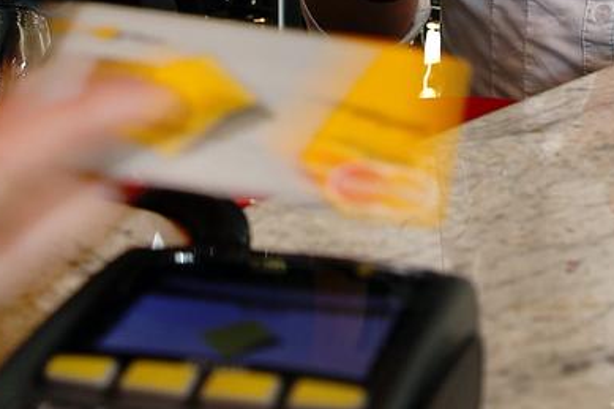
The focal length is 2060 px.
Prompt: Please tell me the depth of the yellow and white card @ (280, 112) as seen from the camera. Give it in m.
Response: 0.41 m

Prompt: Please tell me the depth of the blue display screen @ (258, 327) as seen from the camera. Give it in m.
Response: 0.38 m

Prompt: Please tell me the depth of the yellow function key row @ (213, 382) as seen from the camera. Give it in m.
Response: 0.36 m

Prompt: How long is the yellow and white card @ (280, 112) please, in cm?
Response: 8 cm

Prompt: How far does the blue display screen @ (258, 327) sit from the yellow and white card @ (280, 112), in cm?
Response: 5 cm

